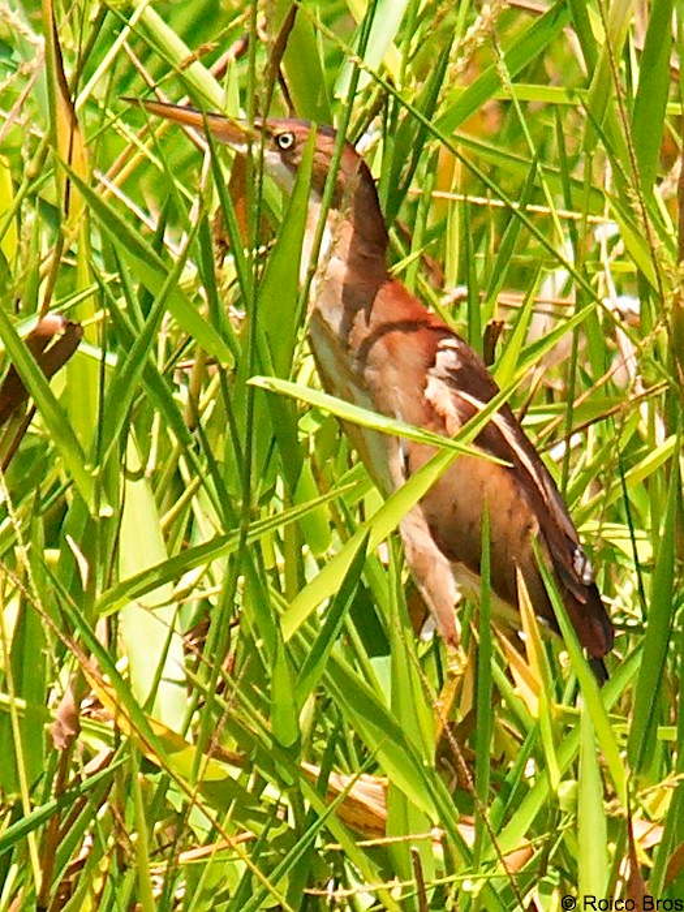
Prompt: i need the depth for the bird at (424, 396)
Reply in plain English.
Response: 97 cm or so.

